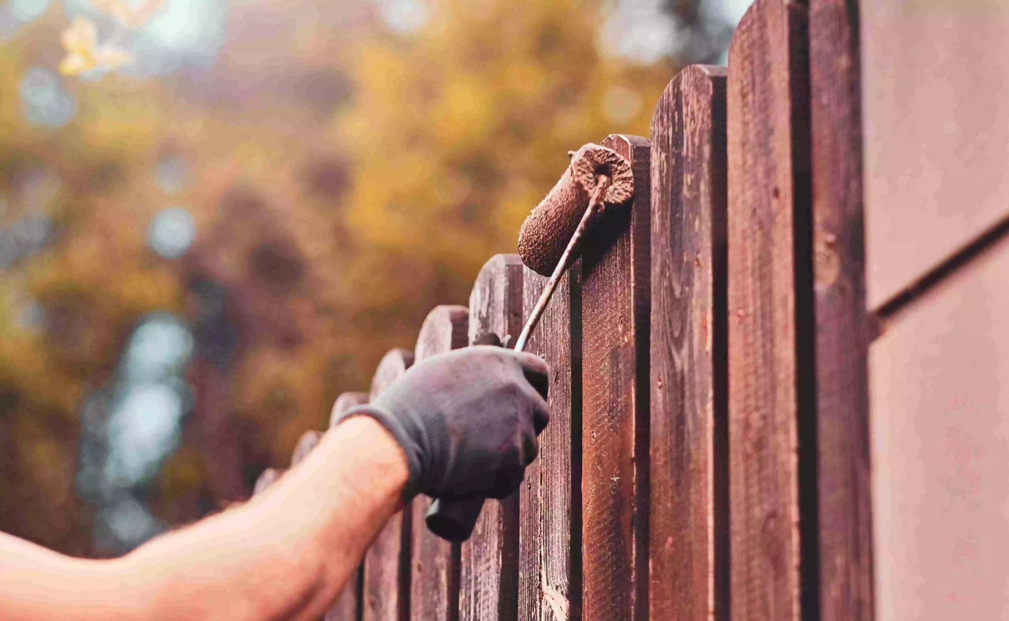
The paint roller at [549, 258] and the grey work glove: which one is nearer to the camera?
=> the grey work glove
Confirm or deny: the roller handle is wider than 53 mm.
=> no
Determine whether the grey work glove is wider than 40 mm.
=> yes
At what distance from the camera does the roller handle appear? Measure in mm.
=> around 945 mm
Actual length of the roller handle, please. Measure in mm.
=> around 131 mm
